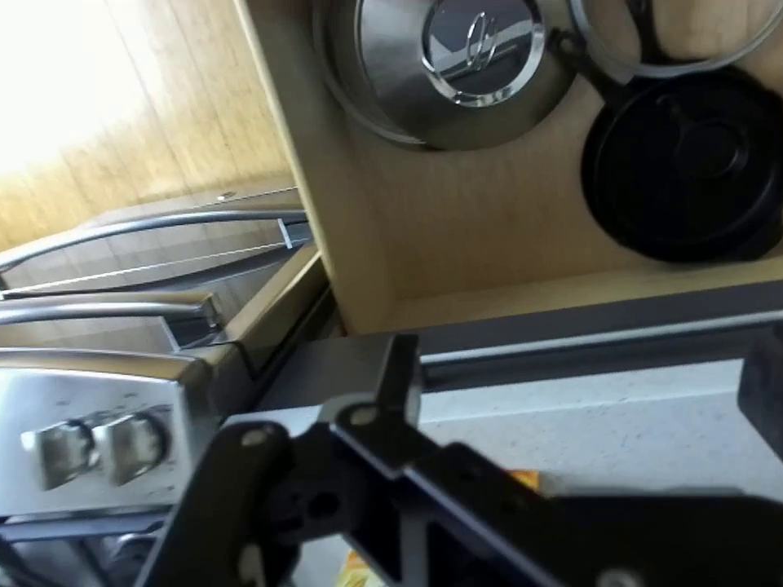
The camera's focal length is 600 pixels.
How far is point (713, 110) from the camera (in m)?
0.768
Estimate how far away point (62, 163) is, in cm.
134.4
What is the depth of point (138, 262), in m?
1.012
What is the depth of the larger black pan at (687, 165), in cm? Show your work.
Real size: about 23.6 cm
Edge pixels: (641, 253), (678, 78)
Apparent size = sqrt((678 - 641)^2 + (253 - 78)^2) = 179 px
Depth = focal length * real size / apparent size = 600 * 23.6 / 179 = 79.1 cm
